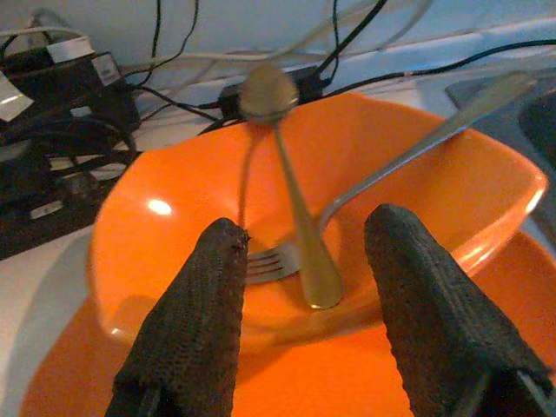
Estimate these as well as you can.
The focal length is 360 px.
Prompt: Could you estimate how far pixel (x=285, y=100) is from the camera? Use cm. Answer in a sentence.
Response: From the lens, pixel (x=285, y=100) is about 22.2 centimetres away.

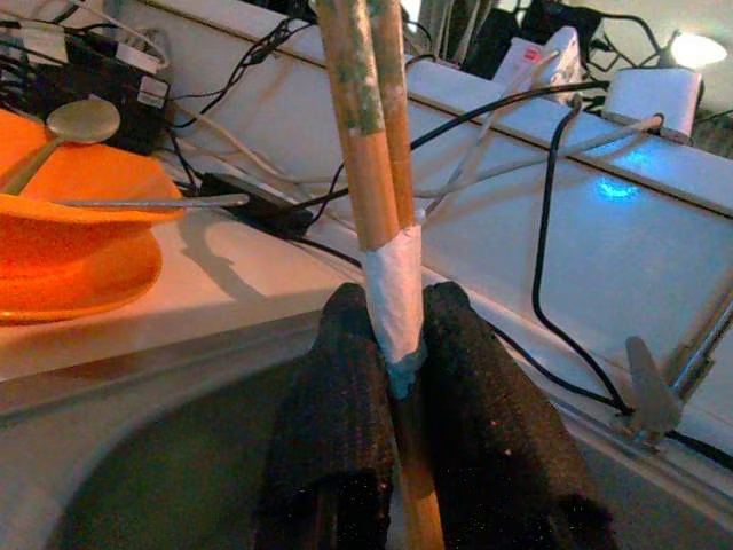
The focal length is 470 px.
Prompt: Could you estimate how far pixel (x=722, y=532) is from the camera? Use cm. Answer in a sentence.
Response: From the lens, pixel (x=722, y=532) is about 33.0 centimetres away.

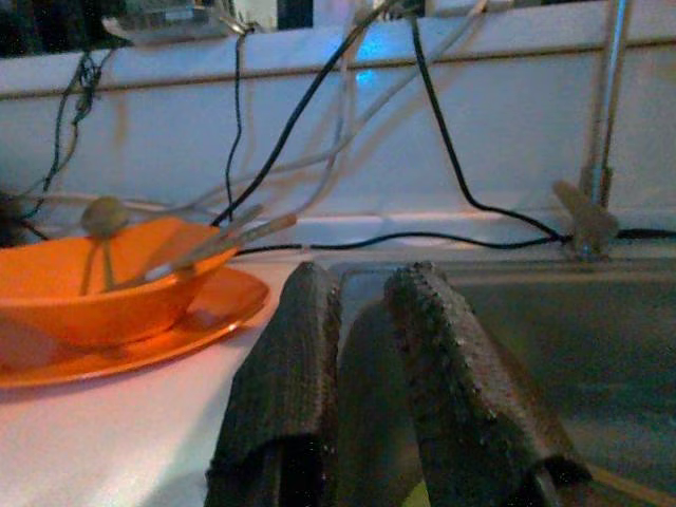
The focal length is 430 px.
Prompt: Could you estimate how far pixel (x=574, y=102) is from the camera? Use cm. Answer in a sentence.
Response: From the lens, pixel (x=574, y=102) is about 43.3 centimetres away.

